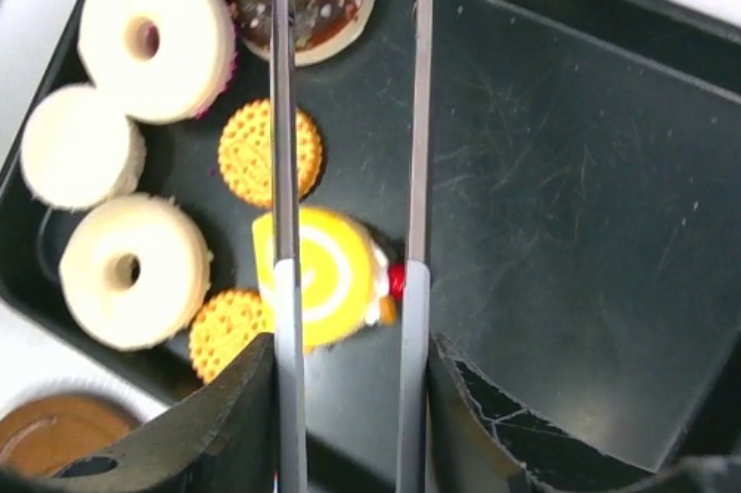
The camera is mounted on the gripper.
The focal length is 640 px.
If the black tray near (667, 163) were nudged away from the picture's centre line, which way would it travel, left or right?
Answer:
Right
Would lifting the black tray near (667, 163) straight up in the picture leave it on the right side of the image?
Answer:
Yes
